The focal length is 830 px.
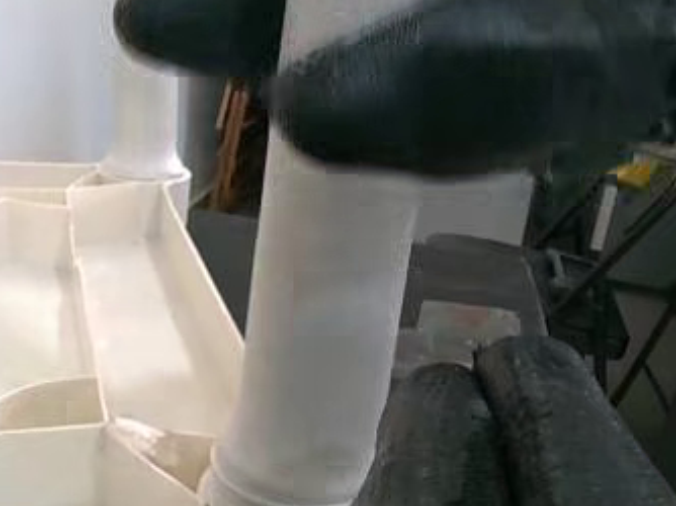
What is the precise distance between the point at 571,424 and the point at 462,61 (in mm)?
56

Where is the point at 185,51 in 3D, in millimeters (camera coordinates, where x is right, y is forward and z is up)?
(-31, 179, 42)

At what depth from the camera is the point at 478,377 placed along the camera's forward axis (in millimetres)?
92

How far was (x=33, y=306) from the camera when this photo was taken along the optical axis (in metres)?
0.374

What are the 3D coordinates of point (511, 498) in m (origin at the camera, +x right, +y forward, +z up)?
(0.014, 0.065, -0.020)

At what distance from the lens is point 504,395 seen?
3.16 inches

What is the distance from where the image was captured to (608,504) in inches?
2.40

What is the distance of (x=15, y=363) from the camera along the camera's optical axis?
13.03 inches

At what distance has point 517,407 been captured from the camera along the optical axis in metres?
0.077

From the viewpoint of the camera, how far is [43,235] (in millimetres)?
404

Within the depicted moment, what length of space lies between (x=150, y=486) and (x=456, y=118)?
0.153 m

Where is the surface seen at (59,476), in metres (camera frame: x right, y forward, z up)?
(-0.076, 0.233, -0.062)

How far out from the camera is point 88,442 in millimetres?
231

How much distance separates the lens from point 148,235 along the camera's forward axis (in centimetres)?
42.1
